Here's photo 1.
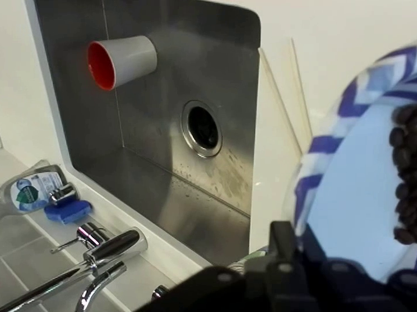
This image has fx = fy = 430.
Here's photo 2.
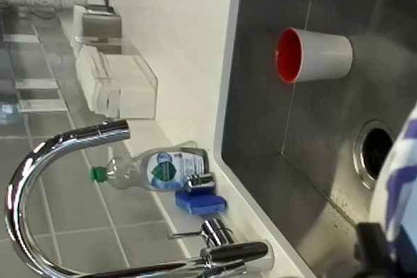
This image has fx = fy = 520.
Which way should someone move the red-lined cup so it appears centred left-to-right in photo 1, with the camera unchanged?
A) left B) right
B) right
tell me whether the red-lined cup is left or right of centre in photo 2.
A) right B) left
A) right
